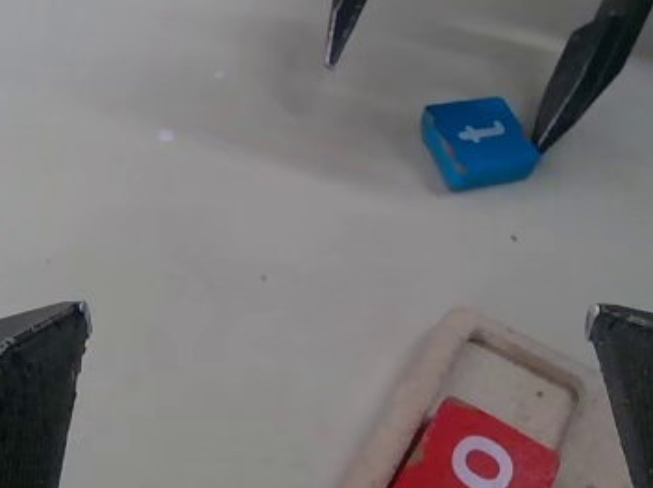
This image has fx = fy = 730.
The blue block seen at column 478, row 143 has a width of 1.3 inches.
